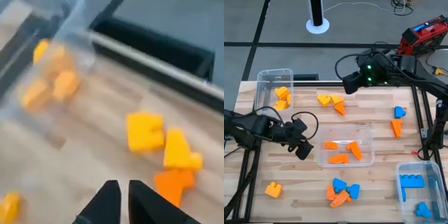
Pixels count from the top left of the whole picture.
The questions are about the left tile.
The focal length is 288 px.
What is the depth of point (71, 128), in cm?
55.8
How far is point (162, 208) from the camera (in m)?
0.080
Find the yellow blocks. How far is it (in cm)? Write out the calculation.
Pixel: (160, 140)
Edge pixels: (145, 111), (145, 151)
Apparent span = 151 - 111 = 40 px
Physical span: about 6.9 cm
Depth = focal length * physical span / apparent span = 288 * 6.9 / 40 = 49.7 cm
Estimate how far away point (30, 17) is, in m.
0.668
